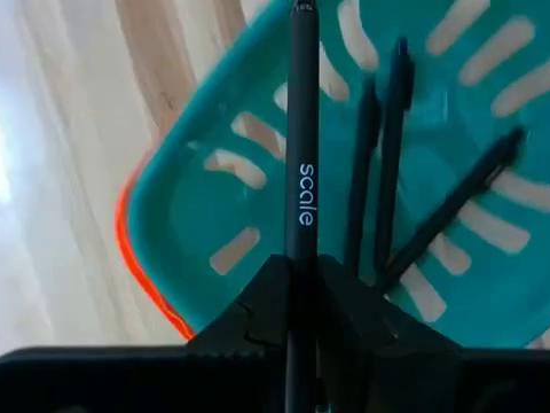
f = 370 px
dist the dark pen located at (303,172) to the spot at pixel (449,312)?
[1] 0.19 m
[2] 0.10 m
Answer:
[1] 0.19 m
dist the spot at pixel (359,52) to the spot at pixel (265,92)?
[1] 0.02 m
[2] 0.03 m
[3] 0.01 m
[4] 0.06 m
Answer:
[4] 0.06 m
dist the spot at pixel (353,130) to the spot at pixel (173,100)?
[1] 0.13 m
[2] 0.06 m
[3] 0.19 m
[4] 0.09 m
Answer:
[1] 0.13 m
